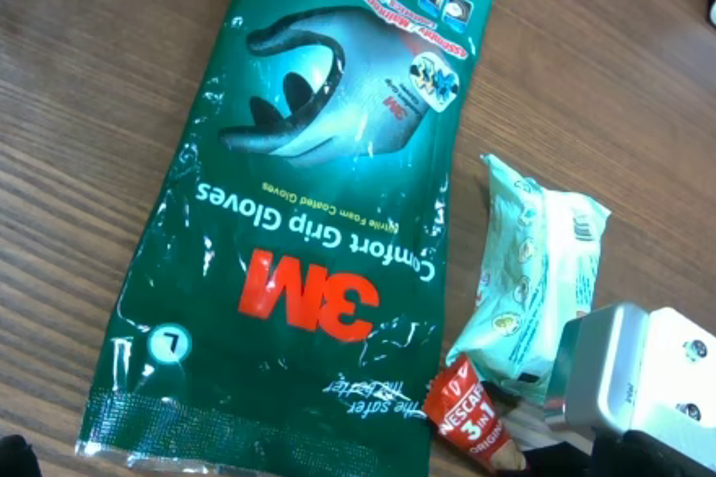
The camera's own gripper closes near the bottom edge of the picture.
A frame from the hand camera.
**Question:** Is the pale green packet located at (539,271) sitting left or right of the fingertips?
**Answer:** Going by the photo, right.

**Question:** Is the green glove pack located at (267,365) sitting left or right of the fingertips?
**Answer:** Going by the photo, left.

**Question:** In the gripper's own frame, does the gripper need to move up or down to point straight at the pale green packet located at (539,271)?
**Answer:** Shift down.

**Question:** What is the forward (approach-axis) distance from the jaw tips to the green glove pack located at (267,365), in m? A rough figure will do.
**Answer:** 0.10 metres in the pointing direction.

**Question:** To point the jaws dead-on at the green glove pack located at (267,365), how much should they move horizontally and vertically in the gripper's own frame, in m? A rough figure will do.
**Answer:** Go 0.03 metres left and 0.05 metres down.

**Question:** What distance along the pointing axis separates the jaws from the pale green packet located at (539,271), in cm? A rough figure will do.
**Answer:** 15 centimetres or so.

